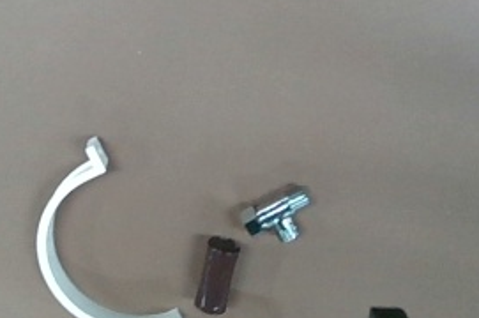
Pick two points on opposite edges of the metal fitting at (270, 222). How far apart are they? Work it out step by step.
Real size ≈ 5.7 cm
Edge pixels: (248, 233), (309, 204)
Apparent size = √((309 − 248)² + (233 − 204)²) = 68 px
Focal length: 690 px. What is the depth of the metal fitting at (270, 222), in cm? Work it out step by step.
Distance from the camera = focal length × real size ÷ apparent size = 690 × 5.7 ÷ 68 = 57.8 cm
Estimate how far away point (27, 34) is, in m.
0.574
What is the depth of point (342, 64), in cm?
57.1
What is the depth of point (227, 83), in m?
0.577
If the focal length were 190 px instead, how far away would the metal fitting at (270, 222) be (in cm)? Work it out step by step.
Distance from the camera = focal length × real size ÷ apparent size = 190 × 5.7 ÷ 68 = 15.9 cm
